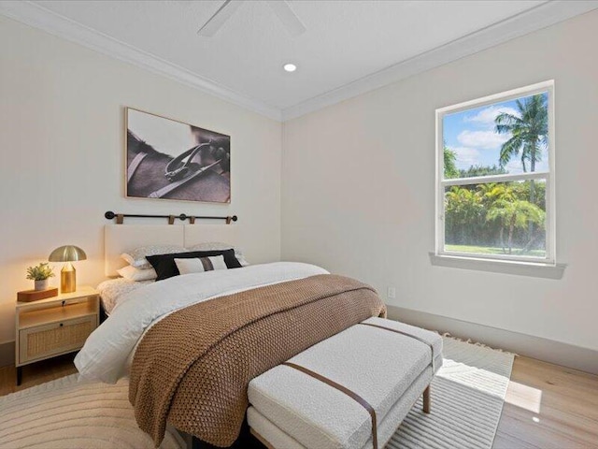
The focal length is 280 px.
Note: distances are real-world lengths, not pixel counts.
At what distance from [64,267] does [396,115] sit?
3.53 m

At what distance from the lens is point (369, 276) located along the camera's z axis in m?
3.38

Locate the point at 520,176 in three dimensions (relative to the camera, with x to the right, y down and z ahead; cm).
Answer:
(193, -42, 247)

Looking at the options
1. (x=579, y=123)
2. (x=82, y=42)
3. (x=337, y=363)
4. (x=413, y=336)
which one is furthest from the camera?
(x=82, y=42)

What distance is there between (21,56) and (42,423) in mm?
2679

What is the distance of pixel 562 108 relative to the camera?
2240mm

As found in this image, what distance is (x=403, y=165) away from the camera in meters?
3.11

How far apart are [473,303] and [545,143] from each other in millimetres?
1502

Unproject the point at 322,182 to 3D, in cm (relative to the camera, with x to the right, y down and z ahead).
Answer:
(32, -57, 387)

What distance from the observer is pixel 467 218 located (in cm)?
278

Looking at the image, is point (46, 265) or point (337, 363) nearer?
point (337, 363)

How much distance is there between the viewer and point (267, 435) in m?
1.13

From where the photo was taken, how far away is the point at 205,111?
3475 mm

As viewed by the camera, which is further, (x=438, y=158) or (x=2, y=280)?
(x=438, y=158)

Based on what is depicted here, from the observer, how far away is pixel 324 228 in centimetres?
385

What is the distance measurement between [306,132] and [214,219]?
1.79 m

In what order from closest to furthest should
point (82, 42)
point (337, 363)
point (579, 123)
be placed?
point (337, 363), point (579, 123), point (82, 42)

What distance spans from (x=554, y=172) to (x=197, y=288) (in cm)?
286

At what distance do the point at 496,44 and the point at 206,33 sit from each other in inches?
98.2

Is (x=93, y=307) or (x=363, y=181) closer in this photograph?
(x=93, y=307)

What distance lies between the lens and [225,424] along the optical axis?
44.3 inches

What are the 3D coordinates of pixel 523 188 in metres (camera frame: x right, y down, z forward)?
(1.96, -0.31, 2.48)

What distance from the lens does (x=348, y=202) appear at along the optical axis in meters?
3.59
